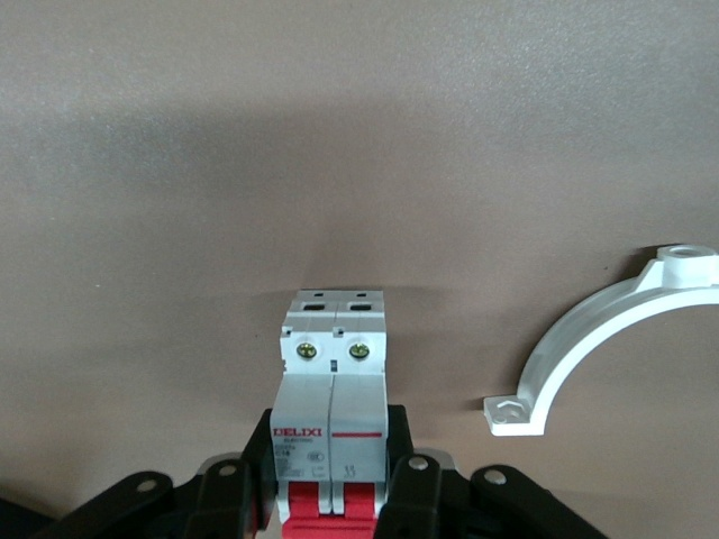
### If I'm looking through this camera, how far away is pixel 645,464? Measure in mm. Format: JSON
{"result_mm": 209}

### Can you see the circuit breaker? Format: JSON
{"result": true}

### From where this photo was taken, how far away is the white curved clamp? Measure in mm. Format: JSON
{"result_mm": 164}

### What's the distance to pixel 114,119 from the camera position? Measure in mm. Format: JSON
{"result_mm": 165}

